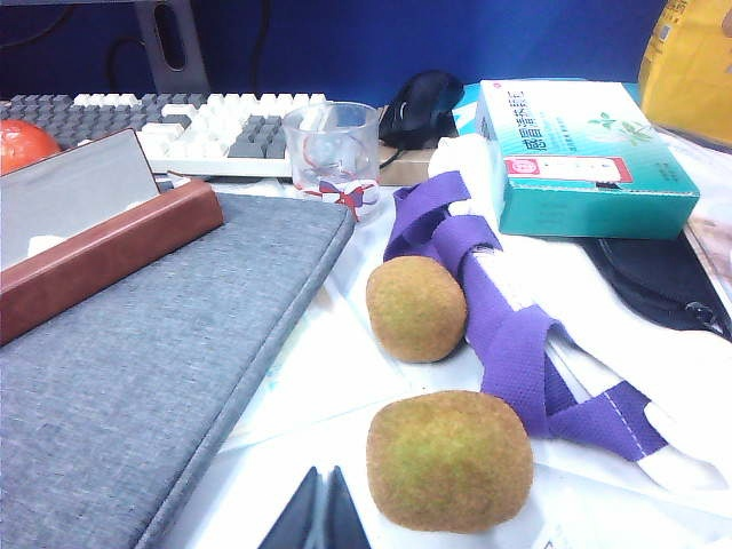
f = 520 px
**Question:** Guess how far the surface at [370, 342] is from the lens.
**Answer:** 312 mm

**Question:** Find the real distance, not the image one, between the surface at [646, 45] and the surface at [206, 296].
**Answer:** 538 mm

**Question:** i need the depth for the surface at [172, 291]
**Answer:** 323 mm

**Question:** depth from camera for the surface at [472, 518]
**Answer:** 202 mm

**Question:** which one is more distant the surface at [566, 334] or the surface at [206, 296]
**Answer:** the surface at [206, 296]

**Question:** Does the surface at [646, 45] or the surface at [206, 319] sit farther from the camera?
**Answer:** the surface at [646, 45]

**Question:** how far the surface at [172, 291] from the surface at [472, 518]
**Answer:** 220 mm

